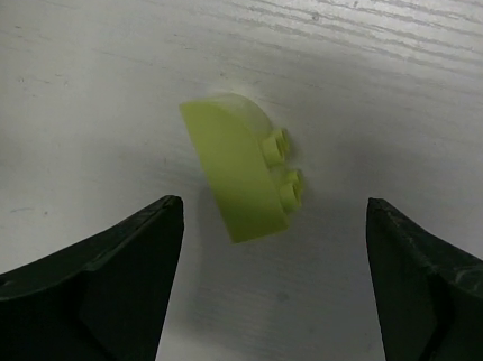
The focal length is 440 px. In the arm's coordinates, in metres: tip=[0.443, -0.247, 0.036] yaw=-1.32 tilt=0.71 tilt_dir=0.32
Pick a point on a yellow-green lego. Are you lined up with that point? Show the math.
Yellow-green lego: pixel (243, 153)
Where the gripper would land, going straight down: (272, 207)
Error right in the picture ≈ -0.007 m
Error up in the picture ≈ 0.020 m
Picture right, in the arm's axes = (cos(yaw), sin(yaw)) = (cos(-1.32), sin(-1.32)) = (0.248, -0.969)
Picture up, in the arm's axes = (-sin(yaw), cos(yaw)) = (0.969, 0.248)
Move = error right × picture right + error up × picture up = -0.007 × (0.248, -0.969) + 0.020 × (0.969, 0.248) = (0.018, 0.012) m
Target = tip + move = (0.443, -0.247) + (0.018, 0.012) = (0.461, -0.235) m
Distance to move = √(0.018² + 0.012²) = 0.022 m
Lined up (within 0.02 m)? 0.022 ≥ 0.02, so no
